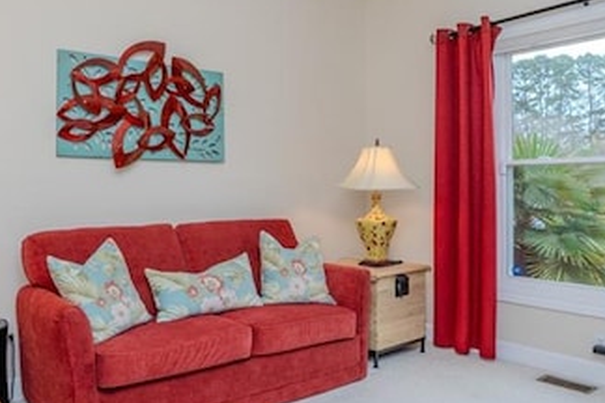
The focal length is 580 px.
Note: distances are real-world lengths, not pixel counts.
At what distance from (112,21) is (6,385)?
6.53 ft

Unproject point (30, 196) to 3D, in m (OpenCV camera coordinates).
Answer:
(-1.42, -0.02, 2.93)

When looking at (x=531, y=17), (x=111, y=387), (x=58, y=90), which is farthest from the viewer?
(x=531, y=17)

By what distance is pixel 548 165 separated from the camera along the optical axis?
3.63 m

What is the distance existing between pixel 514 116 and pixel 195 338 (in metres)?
2.51

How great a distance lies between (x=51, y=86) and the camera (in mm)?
2974

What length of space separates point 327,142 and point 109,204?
5.70 ft

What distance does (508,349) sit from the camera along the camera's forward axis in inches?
146

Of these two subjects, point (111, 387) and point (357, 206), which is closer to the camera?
point (111, 387)

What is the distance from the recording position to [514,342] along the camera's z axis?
3.70 metres

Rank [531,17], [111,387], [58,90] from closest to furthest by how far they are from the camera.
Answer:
1. [111,387]
2. [58,90]
3. [531,17]

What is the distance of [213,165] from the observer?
363 centimetres

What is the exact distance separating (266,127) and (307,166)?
1.49 feet

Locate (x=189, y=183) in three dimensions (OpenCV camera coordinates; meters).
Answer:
(-0.70, -0.11, 3.52)

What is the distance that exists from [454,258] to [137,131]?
7.14 feet

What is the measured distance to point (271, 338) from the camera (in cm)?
276

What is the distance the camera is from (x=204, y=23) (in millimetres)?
3584

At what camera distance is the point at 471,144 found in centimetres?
369

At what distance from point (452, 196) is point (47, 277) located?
8.25ft

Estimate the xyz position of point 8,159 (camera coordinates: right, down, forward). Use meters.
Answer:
(-1.50, -0.21, 2.85)

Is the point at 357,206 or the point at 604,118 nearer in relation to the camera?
the point at 604,118

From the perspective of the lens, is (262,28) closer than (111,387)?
No

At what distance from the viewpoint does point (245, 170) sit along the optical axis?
12.4 ft
